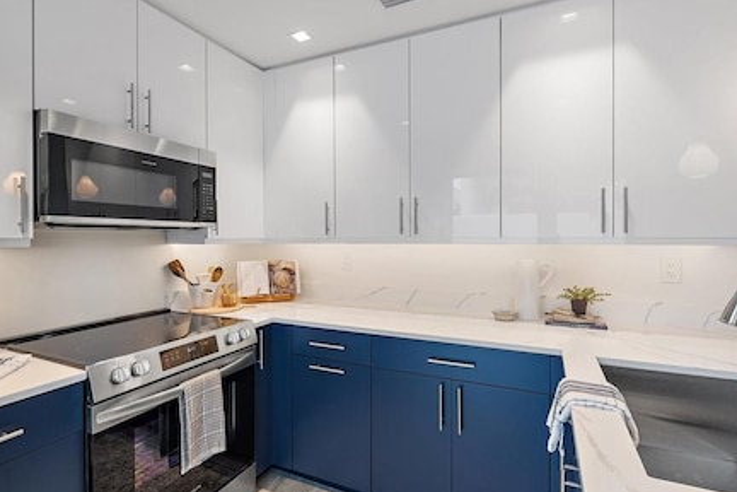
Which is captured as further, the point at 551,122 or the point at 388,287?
the point at 388,287

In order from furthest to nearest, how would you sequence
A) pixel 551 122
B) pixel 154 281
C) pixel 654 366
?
1. pixel 154 281
2. pixel 551 122
3. pixel 654 366

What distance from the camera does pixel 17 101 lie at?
1.52 meters

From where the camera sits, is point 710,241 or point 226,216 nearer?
point 710,241

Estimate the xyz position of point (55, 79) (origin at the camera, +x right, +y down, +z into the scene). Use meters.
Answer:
(-1.19, -0.64, 1.63)

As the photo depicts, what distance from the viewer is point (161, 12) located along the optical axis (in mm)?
2055

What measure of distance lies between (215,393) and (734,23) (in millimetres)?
2615

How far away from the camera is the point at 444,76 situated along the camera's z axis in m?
2.21

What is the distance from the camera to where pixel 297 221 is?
2634mm

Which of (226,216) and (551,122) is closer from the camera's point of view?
(551,122)

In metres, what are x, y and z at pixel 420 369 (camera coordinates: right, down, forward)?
(0.24, 0.57, 2.01)

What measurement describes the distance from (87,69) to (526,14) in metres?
1.95

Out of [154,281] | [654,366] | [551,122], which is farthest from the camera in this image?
[154,281]

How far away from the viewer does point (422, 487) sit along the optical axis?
2031 millimetres

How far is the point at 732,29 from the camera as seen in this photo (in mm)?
1684

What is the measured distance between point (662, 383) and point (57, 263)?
101 inches

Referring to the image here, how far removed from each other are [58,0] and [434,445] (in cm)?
240

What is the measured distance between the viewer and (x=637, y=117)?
6.03ft

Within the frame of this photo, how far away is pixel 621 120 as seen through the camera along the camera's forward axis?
6.11 feet

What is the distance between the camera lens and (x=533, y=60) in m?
2.02

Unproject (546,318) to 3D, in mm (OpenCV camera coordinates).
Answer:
(894, 362, 2163)

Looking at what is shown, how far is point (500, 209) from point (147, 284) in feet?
6.37

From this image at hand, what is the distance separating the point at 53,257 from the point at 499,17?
2380 mm
